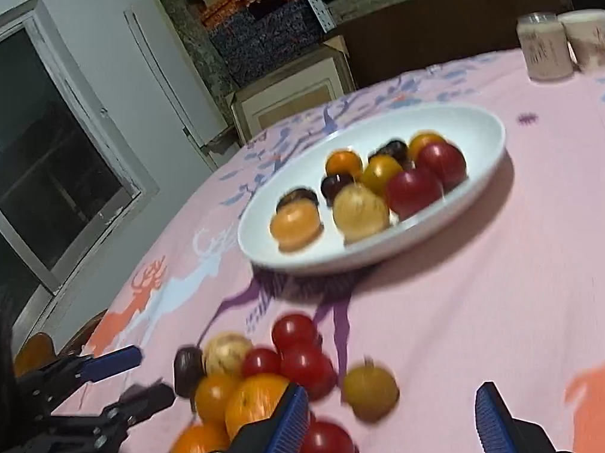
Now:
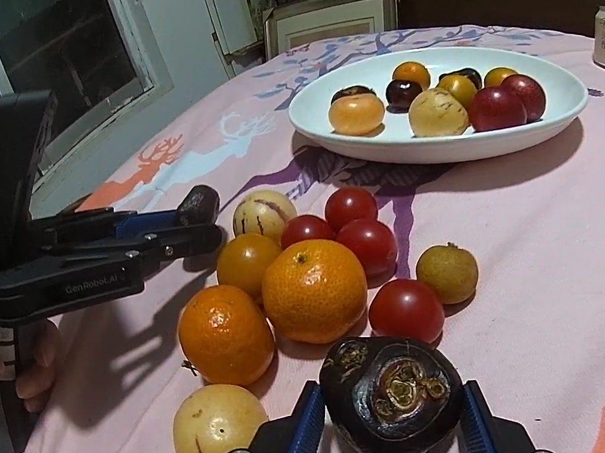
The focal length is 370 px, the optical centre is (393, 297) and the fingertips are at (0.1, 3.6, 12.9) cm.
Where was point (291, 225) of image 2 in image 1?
[247, 358]
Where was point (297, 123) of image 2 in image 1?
[243, 248]
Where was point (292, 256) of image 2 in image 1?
[240, 397]
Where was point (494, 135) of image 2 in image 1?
[411, 222]
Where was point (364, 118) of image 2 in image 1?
[300, 228]
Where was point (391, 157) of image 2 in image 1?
[324, 270]
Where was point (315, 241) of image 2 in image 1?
[261, 377]
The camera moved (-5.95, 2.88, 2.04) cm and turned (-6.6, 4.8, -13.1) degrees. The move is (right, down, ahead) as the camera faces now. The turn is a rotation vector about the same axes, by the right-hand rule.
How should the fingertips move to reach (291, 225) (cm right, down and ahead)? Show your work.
Match in image 1: (247, 358)
Lens distortion: too large to triangulate
Depth ≈ 18.7 cm
Right of the camera ≈ -5.4 cm
Down from the camera ≈ -3.8 cm
From the fingertips = (right, down, depth) - fingertips = (-5.4, -3.8, 18.7) - (0.1, 3.6, 12.9) = (-5.5, -7.4, 5.8) cm
Between the fingers? no
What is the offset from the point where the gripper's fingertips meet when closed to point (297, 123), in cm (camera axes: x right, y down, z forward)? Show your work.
Match in image 1: (243, 248)
Lens distortion: significant, but it mostly cancels in the depth
Without the rotation = (243, 248) rotated by (6.6, -4.8, 13.1) degrees = (222, 162)
Disparity in x = 222 - 297 = -75 px
Pixels from centre = 222 - 393 = -171 px
Depth = (focal length · move right - pixels from centre · move ahead) / disparity = (370 · (-5.95) - (-171) · 2.04) / (-75) = (-2201.5 - (-348.84)) / (-75) = -1852.66 / (-75) = 24.7 cm
Right of the camera ≈ -7.1 cm
Down from the camera ≈ -13.0 cm
From the fingertips = (right, down, depth) - fingertips = (-7.1, -13.0, 24.7) - (0.1, 3.6, 12.9) = (-7.2, -16.6, 11.8) cm
Between the fingers? no
